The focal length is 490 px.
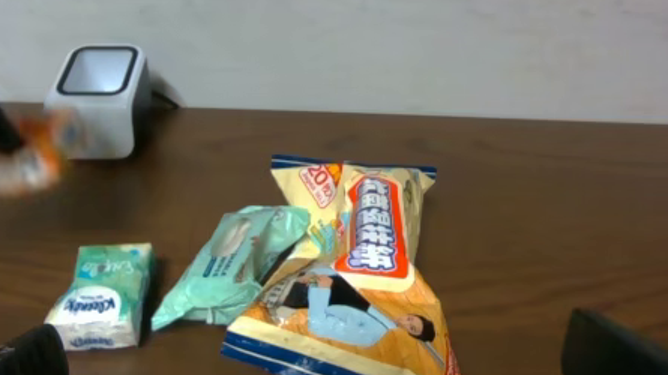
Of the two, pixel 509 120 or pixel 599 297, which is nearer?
pixel 599 297

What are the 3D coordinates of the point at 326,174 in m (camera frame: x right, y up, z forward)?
(-0.006, 0.009, 0.353)

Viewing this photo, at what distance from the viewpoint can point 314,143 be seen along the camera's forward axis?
1.779ft

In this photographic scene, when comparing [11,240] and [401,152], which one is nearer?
[11,240]

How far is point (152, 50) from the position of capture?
0.572 metres

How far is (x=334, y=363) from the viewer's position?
257 millimetres

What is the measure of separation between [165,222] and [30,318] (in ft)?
0.414

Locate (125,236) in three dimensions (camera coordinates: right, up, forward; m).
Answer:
(-0.170, -0.040, 0.385)

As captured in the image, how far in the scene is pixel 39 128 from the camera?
32.8cm

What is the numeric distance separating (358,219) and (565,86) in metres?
0.405

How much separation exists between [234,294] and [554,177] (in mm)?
355

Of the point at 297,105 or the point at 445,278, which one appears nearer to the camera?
the point at 445,278

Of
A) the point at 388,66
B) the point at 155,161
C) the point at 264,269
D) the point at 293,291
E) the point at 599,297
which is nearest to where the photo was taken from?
the point at 293,291

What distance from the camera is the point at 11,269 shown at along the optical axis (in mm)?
345

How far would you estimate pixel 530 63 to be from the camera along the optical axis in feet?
1.910

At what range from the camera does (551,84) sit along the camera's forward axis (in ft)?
1.954

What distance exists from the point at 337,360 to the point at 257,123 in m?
0.375

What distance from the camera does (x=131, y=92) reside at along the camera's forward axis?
0.477 meters

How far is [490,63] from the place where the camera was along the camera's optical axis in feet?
1.909

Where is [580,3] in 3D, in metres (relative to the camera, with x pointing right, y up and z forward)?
(0.269, 0.202, 0.547)

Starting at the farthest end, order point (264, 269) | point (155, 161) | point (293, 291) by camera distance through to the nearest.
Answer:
point (155, 161) → point (264, 269) → point (293, 291)

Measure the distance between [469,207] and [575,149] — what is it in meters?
0.192

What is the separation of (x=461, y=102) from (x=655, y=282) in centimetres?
30.5
